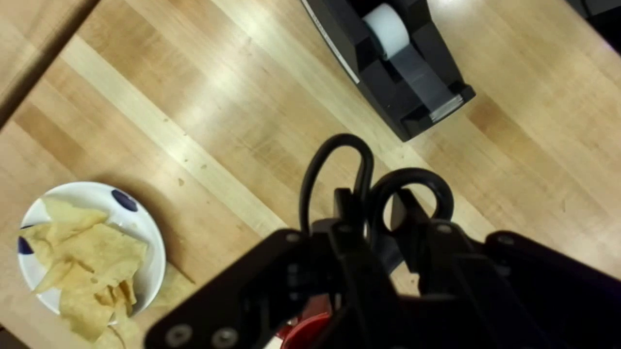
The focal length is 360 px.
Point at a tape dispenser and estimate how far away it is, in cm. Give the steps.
Location: (381, 84)
Endpoints: (348, 74), (432, 21)
Apparent size = sqrt((432 - 348)**2 + (74 - 21)**2) = 99 px
True size ~ 7.1 cm
Distance = focal length * true size / apparent size = 360 * 7.1 / 99 = 25.8 cm
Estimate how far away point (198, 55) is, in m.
0.324
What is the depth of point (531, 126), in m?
0.315
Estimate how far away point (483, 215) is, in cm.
32.8
